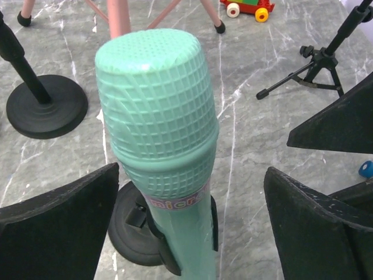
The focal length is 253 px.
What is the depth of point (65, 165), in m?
0.347
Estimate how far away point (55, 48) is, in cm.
43.8
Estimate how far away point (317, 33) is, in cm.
56.8
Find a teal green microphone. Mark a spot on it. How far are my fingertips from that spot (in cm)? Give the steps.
Where the fingertips would meet: at (191, 171), depth ~ 14.9 cm
Teal green microphone: at (156, 110), depth ~ 7.8 cm
Forward = object depth - fingertip depth = 7.8 - 14.9 = -7.1 cm
Right of the fingertips ~ -0.8 cm
Down from the fingertips ~ -2.7 cm
Total distance = sqrt(forward**2 + right**2 + down**2) = sqrt((-7.1)**2 + (-0.8)**2 + (-2.7)**2) = 7.6 cm
